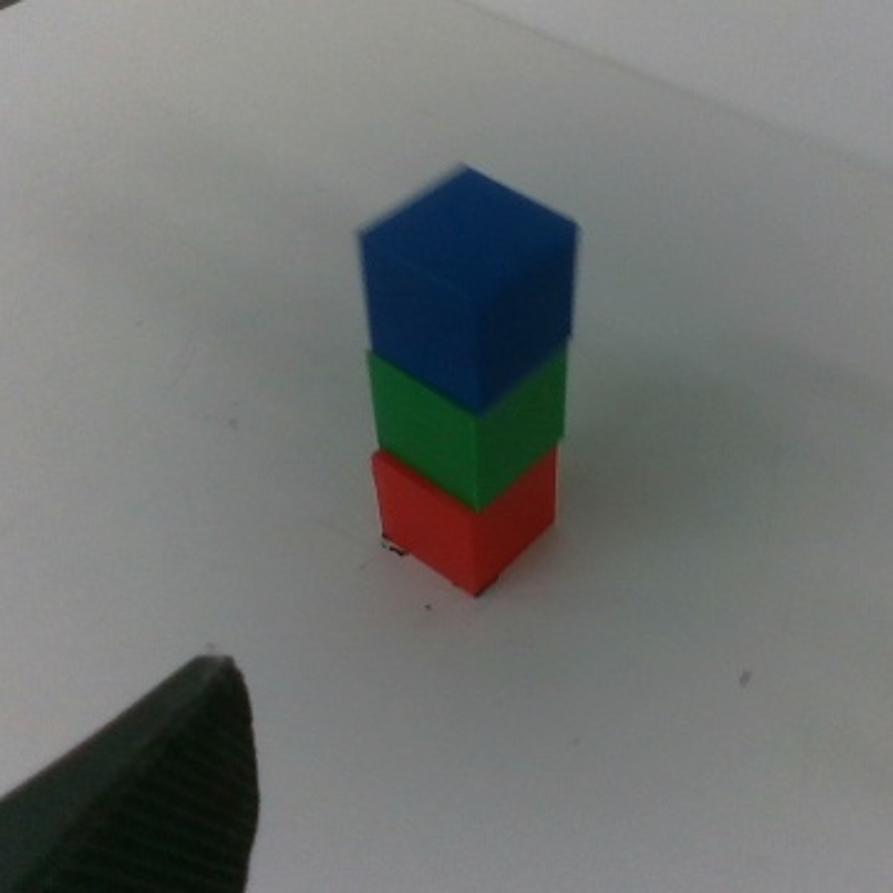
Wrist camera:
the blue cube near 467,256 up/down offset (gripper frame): 0.7 centimeters up
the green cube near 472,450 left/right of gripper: left
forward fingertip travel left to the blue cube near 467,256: 23.3 centimeters
